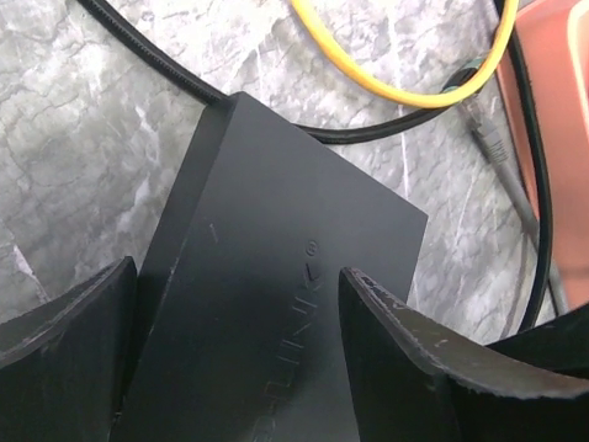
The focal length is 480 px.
> From the camera's point of view, how much farther is the spot at pixel (494, 250) than the switch at (279, 229)? Give it in inches. A rough figure will do.
5 in.
> please estimate depth for the spot at pixel (430, 65)
Give it in inches. A rough figure will do.
10 in.
> How far is the spot at pixel (268, 223) located from the spot at pixel (430, 65)? Give it in inches. A rough figure will do.
6 in.
